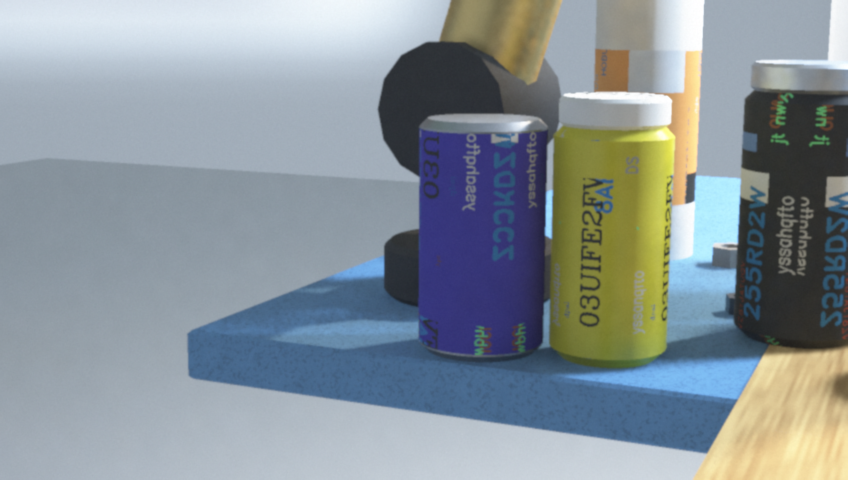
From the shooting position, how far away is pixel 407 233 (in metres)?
0.814

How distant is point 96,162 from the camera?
6525 millimetres

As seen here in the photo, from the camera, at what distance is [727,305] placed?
0.752m

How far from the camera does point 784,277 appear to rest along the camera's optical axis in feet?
2.159

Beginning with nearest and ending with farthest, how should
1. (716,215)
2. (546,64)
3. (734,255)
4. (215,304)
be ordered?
1. (546,64)
2. (734,255)
3. (716,215)
4. (215,304)

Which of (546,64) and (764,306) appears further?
(546,64)

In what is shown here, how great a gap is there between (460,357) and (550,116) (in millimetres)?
207

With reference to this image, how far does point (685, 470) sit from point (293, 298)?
153.1 centimetres

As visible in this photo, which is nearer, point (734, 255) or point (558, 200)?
point (558, 200)

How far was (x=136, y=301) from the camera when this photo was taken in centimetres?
341.4

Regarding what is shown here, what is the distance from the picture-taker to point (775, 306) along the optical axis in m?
0.663

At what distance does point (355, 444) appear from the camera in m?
2.296

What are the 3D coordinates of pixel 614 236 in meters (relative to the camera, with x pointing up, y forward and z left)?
(0.002, 0.616, -0.093)

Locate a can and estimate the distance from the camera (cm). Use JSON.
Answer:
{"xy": [482, 235], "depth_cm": 62.7}

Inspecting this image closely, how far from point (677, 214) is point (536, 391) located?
1.064 feet

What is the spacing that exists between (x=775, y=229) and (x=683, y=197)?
0.252 meters

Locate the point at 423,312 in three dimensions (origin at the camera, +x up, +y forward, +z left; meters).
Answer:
(-0.038, 0.655, 0.000)

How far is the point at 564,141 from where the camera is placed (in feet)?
2.044
